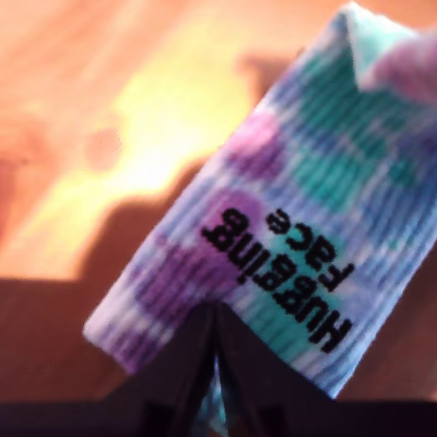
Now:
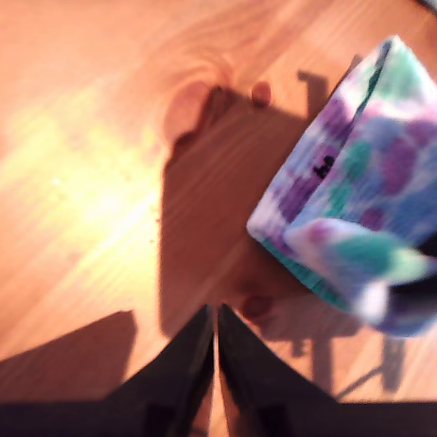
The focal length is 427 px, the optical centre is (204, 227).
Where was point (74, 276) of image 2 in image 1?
out of view
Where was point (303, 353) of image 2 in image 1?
out of view
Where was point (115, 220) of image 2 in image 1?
out of view
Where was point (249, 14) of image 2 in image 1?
[63, 32]
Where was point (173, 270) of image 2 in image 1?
out of view
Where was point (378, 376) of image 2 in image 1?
out of view
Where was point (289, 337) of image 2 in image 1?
out of view
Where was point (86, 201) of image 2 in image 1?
out of view
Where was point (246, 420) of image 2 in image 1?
on the gripper
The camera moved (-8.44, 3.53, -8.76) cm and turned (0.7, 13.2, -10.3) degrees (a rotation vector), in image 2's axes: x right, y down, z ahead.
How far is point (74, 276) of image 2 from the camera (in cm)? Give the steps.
Match in image 1: out of view, so can't triangulate
Estimated depth: about 17.1 cm
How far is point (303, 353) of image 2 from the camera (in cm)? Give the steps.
Match in image 1: out of view, so can't triangulate
Estimated depth: about 21.7 cm
